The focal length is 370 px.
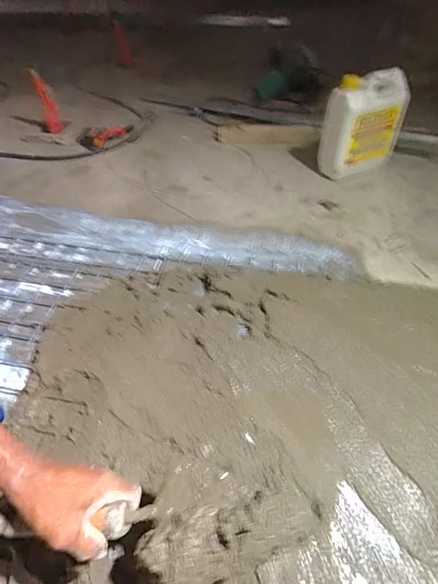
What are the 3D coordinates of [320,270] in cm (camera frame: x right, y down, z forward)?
(23.3, -5.0, 85.4)

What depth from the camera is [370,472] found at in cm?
52.1

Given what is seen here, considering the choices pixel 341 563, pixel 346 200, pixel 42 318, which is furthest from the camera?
pixel 346 200

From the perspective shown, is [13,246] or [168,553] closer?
[168,553]

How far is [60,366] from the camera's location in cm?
64.4

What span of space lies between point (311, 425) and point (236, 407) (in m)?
0.120

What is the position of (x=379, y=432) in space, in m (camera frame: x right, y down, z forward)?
(0.243, 0.213, 0.561)

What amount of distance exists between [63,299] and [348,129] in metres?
0.821

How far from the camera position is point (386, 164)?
1.119 m

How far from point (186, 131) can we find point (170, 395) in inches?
43.49

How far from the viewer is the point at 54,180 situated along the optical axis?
1.203 metres

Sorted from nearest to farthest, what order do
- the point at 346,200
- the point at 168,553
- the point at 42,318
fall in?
1. the point at 168,553
2. the point at 42,318
3. the point at 346,200

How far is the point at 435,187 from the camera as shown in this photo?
1042 mm

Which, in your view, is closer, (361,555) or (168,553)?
(168,553)

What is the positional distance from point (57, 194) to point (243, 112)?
830 mm

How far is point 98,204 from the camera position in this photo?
1049 mm

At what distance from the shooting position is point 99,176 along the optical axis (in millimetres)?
1151

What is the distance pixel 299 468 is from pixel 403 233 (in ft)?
2.157

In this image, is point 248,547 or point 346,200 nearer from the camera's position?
point 248,547

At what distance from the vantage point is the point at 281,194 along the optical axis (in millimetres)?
1046

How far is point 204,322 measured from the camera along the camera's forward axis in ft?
2.386

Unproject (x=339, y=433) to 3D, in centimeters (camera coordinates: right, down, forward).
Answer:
(18.2, 21.4, 56.2)

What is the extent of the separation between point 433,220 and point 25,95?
1.351 meters
